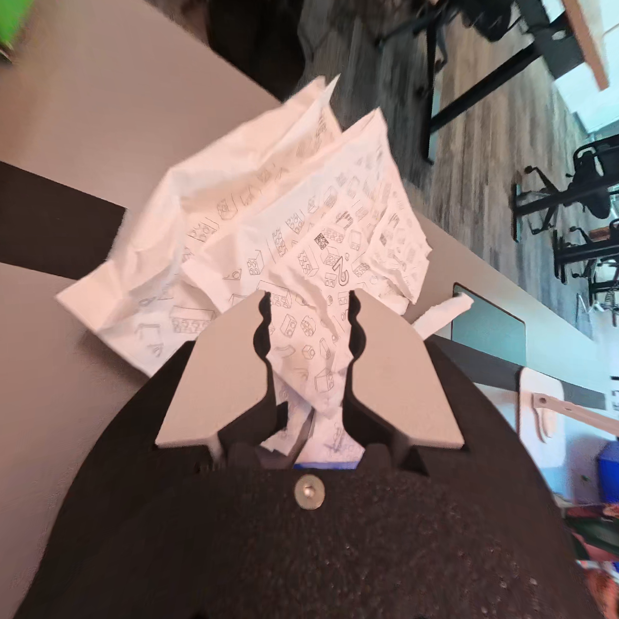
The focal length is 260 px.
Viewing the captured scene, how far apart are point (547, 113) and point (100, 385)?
5.009 m

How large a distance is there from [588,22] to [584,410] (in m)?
1.363

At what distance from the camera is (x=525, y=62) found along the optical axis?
1269 mm

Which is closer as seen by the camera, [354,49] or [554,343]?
[554,343]

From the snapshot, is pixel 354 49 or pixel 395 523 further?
pixel 354 49

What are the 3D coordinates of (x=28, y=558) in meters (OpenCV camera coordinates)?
(-0.128, 0.114, 0.118)

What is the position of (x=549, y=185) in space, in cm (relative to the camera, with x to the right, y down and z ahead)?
(227.3, -117.2, 246.3)

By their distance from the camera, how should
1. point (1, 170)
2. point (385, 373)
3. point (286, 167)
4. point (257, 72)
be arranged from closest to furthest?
point (385, 373) → point (1, 170) → point (286, 167) → point (257, 72)

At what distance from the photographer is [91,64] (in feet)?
0.495

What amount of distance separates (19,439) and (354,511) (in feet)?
0.532

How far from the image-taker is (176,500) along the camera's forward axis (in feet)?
0.158

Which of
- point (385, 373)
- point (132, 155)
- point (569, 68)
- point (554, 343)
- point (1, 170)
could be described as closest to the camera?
point (385, 373)

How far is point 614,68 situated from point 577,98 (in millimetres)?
428

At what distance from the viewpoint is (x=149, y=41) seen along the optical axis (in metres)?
0.169

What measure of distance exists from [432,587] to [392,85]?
2069mm

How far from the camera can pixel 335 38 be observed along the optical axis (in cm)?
130.1

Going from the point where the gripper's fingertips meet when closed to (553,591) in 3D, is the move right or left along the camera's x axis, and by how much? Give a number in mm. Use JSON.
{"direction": "right", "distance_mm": 38}

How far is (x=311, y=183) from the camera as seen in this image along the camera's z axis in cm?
19.7

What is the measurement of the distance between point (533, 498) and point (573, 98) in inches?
237.30

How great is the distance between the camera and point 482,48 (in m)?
2.331

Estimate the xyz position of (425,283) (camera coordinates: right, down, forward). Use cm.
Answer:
(14.5, -3.2, 32.6)

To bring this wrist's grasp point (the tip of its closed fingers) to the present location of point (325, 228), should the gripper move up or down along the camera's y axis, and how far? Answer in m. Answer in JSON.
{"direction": "up", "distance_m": 0.060}

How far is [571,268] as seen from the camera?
3.070 m

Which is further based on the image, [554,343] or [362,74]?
[362,74]

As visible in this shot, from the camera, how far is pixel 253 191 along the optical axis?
0.630 ft

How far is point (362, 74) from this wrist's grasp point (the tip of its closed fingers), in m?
1.789

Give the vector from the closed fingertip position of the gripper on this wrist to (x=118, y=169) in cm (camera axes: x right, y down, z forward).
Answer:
(-11.3, -7.4, 0.9)
